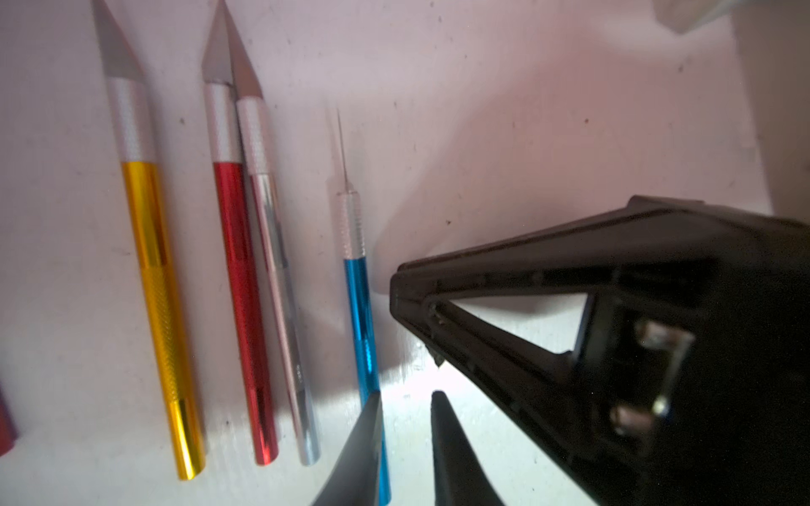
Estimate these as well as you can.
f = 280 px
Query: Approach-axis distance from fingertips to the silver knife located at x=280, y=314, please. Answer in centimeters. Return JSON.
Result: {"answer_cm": 1.2}
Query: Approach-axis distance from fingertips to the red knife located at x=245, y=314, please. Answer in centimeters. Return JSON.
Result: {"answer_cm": 0.8}
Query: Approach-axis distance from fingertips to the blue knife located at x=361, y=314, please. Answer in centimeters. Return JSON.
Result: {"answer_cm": 1.5}
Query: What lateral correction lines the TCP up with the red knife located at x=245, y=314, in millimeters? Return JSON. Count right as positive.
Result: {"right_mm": -51}
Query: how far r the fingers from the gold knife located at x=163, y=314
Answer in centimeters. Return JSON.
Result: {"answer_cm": 8.0}
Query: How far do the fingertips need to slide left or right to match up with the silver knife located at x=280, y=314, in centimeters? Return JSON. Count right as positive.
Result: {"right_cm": -4.1}
